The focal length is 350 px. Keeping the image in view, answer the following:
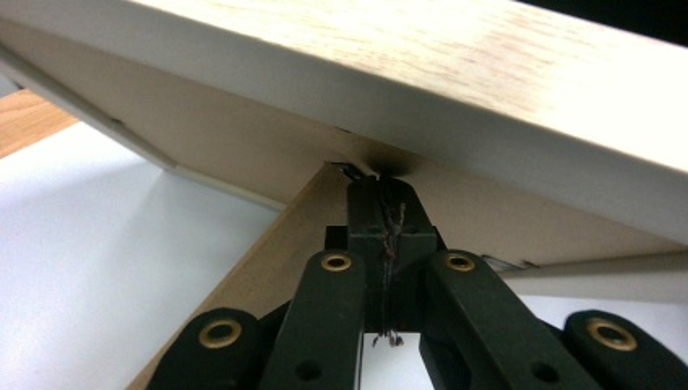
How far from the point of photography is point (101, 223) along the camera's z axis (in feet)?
0.766

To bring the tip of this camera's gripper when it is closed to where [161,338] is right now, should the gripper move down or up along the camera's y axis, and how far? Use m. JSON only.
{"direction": "down", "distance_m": 0.073}

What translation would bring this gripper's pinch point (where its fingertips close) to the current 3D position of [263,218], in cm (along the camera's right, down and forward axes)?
(-6.6, 0.9, 13.4)

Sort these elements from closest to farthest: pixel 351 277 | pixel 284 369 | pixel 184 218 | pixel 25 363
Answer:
1. pixel 284 369
2. pixel 351 277
3. pixel 25 363
4. pixel 184 218

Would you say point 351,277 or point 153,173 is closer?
point 351,277

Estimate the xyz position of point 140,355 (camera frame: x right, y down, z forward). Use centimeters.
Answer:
(-11.2, 8.7, 19.2)

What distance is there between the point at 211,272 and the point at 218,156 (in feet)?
0.241

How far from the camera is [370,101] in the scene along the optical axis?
0.209 feet

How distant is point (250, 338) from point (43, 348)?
0.206m

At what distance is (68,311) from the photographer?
0.658 feet

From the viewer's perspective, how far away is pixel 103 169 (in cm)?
25.8

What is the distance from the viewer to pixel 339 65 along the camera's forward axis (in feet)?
0.194

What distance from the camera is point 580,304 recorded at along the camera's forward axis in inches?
9.05

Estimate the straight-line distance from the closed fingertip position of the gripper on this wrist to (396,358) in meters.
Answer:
0.125

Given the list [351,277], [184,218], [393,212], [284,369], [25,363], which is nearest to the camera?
[284,369]

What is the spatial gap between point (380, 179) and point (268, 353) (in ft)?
0.227

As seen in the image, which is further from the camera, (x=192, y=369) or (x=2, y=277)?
(x=2, y=277)

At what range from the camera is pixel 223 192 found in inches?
10.08

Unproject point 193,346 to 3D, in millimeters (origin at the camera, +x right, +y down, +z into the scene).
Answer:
(-24, 24, 56)

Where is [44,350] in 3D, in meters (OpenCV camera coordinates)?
(-0.161, 0.083, 0.188)

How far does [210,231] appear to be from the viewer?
0.237 metres

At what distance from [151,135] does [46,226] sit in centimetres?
10.2

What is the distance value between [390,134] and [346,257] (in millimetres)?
27

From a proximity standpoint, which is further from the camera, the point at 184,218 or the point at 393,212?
the point at 184,218

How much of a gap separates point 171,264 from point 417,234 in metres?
0.192

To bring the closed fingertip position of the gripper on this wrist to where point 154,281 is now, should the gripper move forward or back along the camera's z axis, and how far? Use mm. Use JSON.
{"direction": "forward", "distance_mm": 101}

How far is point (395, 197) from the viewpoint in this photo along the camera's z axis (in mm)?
99
